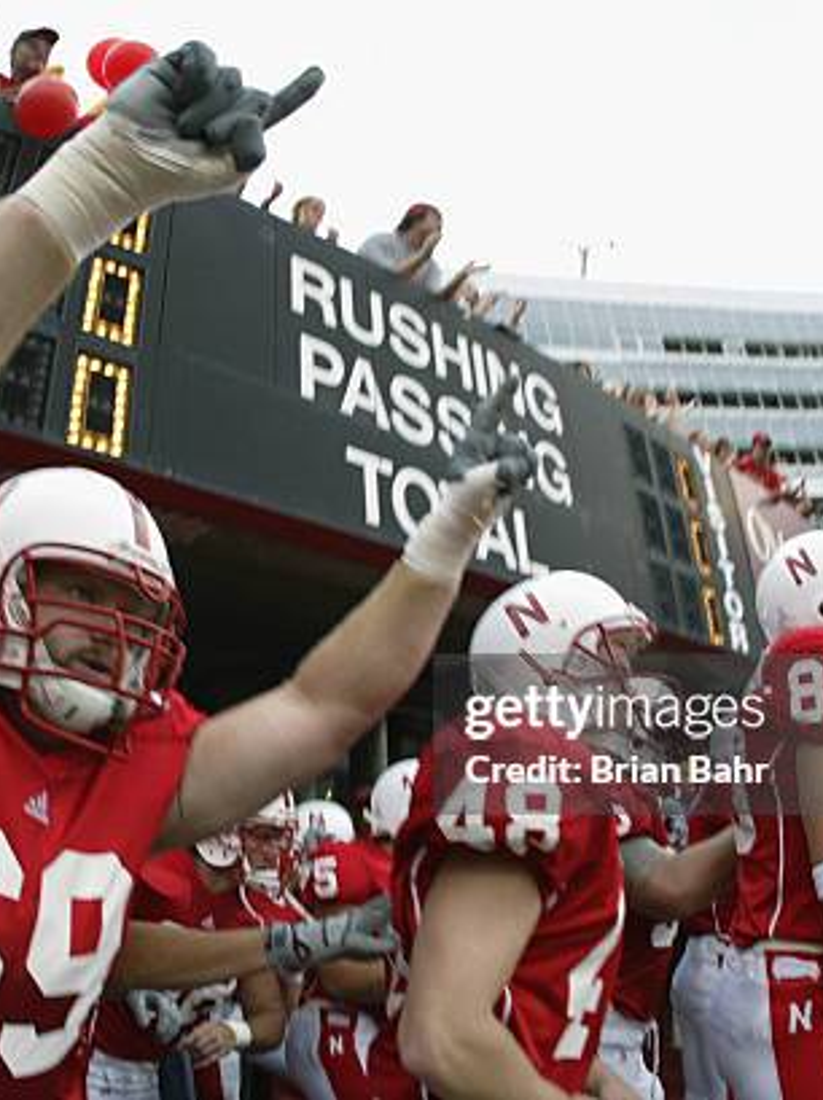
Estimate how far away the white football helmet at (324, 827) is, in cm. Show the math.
Endpoints: (293, 827), (355, 827)
True size ≈ 29.8 cm
Apparent size = 355 − 293 = 62 px
Focal length ≈ 1300 px
Distance from the camera = focal length × true size / apparent size = 1300 × 29.8 / 62 = 624.8 cm
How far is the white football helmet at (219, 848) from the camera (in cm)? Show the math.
Endpoints: (194, 850), (243, 850)
True size ≈ 16.7 cm
Apparent size = 243 − 194 = 49 px
Distance from the camera = focal length × true size / apparent size = 1300 × 16.7 / 49 = 443.1 cm
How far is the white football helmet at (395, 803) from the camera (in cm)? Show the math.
Endpoints: (403, 759), (385, 839)
True size ≈ 33.9 cm
Apparent size = √((403 − 385)² + (839 − 759)²) = 82 px
Distance from the camera = focal length × true size / apparent size = 1300 × 33.9 / 82 = 537.4 cm
